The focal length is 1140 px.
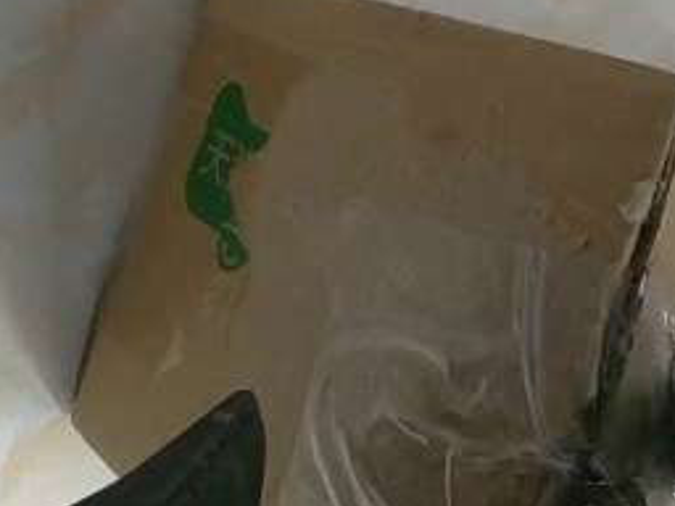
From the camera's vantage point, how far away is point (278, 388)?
6.96 inches

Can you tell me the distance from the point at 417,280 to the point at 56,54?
8.7 cm

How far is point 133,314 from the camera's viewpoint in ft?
0.71

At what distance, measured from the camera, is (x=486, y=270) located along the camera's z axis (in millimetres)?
146

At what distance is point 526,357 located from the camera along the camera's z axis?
0.452 ft

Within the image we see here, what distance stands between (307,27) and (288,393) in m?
0.06

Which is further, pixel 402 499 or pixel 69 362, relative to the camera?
pixel 69 362

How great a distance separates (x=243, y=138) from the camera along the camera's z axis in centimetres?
19.7

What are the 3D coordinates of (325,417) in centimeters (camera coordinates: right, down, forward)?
(-0.1, 2.4, 16.6)

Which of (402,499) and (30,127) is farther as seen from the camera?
(30,127)

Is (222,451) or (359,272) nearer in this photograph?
(222,451)

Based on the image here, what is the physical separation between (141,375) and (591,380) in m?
0.10

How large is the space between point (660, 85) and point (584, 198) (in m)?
0.02

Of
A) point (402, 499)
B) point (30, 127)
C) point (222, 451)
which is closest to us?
point (222, 451)

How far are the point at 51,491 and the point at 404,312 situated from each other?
0.11m

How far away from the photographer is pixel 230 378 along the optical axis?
0.19 meters

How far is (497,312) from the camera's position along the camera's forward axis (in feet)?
0.47

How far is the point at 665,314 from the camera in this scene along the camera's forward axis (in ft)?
0.44

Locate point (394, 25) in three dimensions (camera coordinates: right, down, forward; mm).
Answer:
(9, -34, 170)

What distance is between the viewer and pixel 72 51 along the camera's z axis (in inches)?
8.20

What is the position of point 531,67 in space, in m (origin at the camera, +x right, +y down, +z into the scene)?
(0.025, -0.024, 0.146)

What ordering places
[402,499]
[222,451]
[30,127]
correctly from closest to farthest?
[222,451] < [402,499] < [30,127]

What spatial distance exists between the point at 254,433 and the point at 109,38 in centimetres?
10.0
